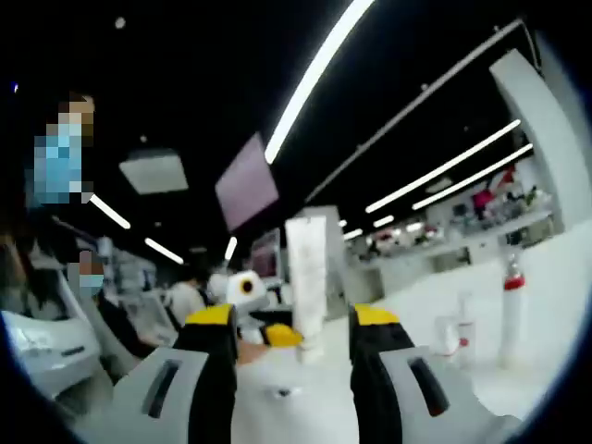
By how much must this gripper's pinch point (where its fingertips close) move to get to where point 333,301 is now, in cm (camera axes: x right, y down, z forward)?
(73.3, 146.4, 336.9)

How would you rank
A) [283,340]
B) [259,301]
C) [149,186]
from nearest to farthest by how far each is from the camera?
1. [283,340]
2. [259,301]
3. [149,186]

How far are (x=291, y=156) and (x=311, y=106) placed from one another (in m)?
1.088

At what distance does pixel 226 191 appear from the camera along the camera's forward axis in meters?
1.179

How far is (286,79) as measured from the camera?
1.803 meters

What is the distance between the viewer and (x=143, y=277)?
391.7 cm

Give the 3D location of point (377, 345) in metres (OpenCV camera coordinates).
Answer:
(0.034, 0.051, 0.064)

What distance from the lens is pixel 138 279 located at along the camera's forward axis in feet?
12.266

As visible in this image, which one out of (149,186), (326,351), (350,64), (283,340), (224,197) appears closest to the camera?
(283,340)

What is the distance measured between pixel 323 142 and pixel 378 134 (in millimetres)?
932

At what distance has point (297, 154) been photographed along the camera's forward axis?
3233mm

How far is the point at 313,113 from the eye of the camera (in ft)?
7.981

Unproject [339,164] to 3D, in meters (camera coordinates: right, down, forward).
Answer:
(0.837, -1.080, 3.528)

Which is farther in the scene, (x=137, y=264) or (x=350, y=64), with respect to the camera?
(x=137, y=264)

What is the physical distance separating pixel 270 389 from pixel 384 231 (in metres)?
4.968

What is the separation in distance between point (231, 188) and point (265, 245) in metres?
0.411

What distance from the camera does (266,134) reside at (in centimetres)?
258.9

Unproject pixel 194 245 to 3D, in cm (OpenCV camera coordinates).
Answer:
(-305.4, 73.5, 546.0)

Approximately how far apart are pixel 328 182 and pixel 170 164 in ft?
9.783

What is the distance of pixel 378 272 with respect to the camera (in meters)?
3.187

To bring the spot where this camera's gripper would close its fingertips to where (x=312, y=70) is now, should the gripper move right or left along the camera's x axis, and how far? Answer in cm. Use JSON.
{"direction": "right", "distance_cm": 14.9}

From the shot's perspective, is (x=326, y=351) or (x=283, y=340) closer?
(x=283, y=340)

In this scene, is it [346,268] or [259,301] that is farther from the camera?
[346,268]

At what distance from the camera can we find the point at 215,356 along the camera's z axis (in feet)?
0.198

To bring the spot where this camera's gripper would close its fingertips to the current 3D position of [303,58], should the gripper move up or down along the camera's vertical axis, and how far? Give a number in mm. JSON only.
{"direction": "up", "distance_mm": 1800}

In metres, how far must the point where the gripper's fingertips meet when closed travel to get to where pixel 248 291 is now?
0.193

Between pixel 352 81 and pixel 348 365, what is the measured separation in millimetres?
2706
